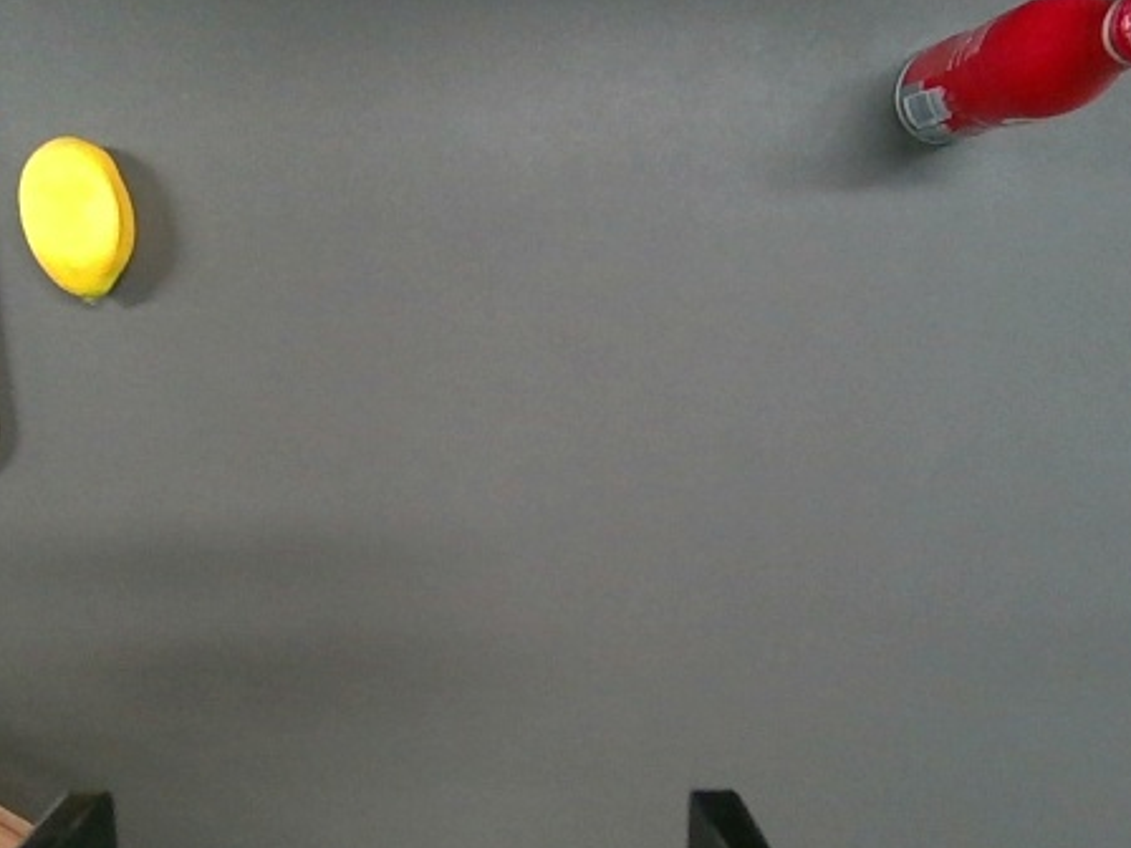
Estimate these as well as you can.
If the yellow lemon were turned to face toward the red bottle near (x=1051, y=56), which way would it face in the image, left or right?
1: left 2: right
2
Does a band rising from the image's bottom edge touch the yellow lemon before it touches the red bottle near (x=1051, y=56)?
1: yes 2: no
1
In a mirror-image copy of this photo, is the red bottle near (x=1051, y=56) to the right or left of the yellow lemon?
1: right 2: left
2
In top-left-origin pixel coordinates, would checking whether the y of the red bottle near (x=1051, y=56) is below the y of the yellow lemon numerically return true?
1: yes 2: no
1
